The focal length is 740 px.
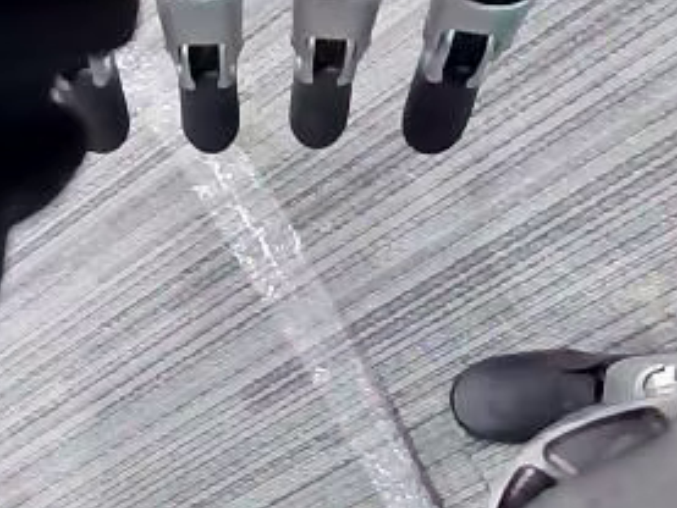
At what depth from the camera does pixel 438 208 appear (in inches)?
24.47

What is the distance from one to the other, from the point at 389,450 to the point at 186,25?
20.13 inches

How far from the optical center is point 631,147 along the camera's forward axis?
23.98 inches

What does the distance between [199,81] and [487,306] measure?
1.550ft

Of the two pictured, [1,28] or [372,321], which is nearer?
[1,28]

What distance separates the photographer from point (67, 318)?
0.66 m

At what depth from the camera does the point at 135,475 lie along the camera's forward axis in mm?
634

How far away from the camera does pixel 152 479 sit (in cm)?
63.1

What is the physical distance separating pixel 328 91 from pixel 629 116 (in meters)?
0.49

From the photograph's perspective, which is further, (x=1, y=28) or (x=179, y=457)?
(x=179, y=457)

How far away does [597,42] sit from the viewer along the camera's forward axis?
62.1cm

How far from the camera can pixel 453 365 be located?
0.61 meters

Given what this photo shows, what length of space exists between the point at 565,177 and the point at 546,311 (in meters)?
0.10

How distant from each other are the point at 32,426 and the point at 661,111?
0.58 meters

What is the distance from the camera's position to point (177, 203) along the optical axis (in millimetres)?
653

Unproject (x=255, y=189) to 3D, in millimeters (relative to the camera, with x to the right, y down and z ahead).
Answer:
(-72, -56, 644)

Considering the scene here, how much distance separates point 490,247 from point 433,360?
9.8cm

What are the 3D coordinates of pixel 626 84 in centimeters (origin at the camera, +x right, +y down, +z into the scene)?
(21.1, -12.6, 61.5)

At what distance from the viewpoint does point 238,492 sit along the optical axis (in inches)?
24.40

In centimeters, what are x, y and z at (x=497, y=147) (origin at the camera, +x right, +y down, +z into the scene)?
(12.1, -8.2, 62.1)

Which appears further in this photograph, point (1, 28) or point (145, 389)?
point (145, 389)
